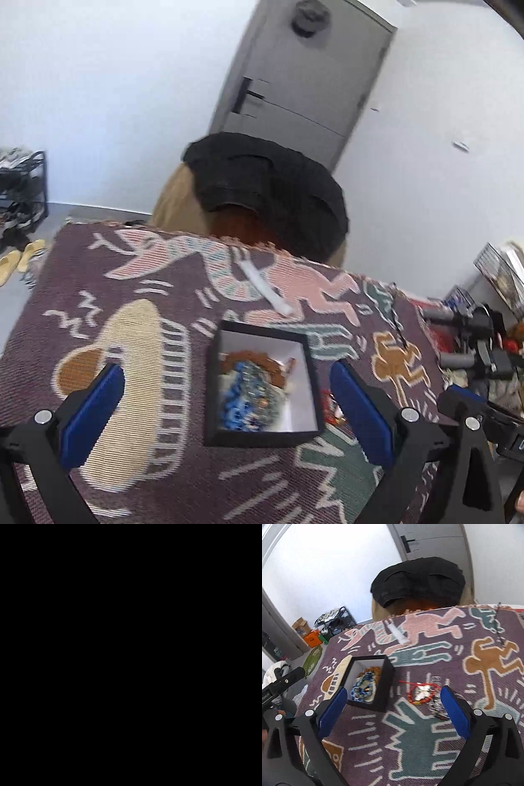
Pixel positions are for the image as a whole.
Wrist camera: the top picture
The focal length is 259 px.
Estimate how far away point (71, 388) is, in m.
0.208
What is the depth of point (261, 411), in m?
0.221
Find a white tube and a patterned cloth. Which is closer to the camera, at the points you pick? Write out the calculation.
White tube: pixel (267, 290), depth ~ 40.2 cm
Patterned cloth: pixel (151, 420), depth ~ 21.7 cm
Comparison: 21.7 < 40.2
Closer to the camera: patterned cloth
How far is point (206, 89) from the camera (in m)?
1.139
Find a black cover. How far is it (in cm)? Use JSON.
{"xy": [270, 189], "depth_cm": 58.3}
